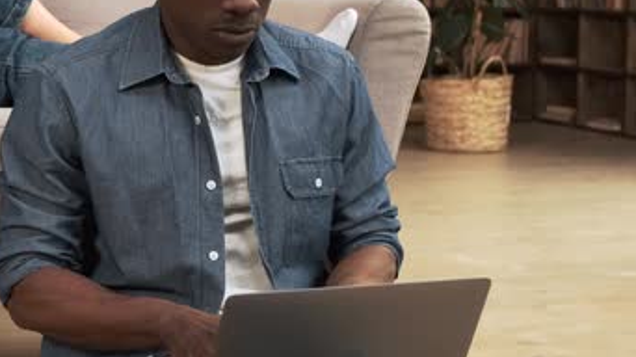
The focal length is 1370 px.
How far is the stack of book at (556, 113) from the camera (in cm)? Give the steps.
Edge pixels: (539, 113), (575, 117)
Physical size ≈ 17.5 cm
Apparent size = √((575 − 539)² + (117 − 113)²) = 36 px
Distance from the camera = focal length × physical size / apparent size = 1370 × 17.5 / 36 = 666.0 cm
